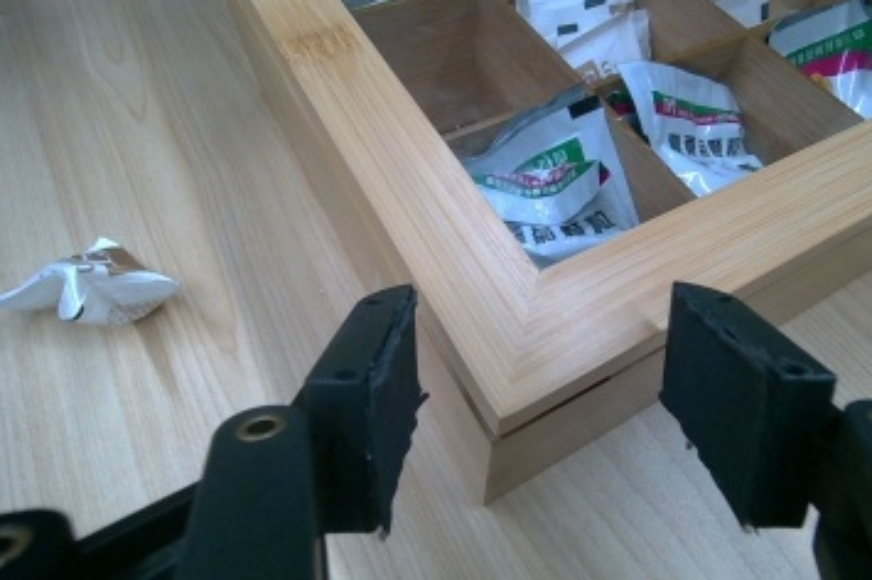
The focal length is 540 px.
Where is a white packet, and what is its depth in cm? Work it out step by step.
Position in the image: (101, 291)
Endpoints: (61, 261), (92, 323)
Span in the image = sqrt((92 - 61)**2 + (323 - 261)**2) = 69 px
True span ~ 2.2 cm
Depth = focal length * true span / span in the image = 540 * 2.2 / 69 = 17.2 cm
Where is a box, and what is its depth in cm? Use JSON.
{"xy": [396, 82], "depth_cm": 14.2}
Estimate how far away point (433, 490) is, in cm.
17.4
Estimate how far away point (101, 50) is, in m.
0.280
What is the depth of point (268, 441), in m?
0.062
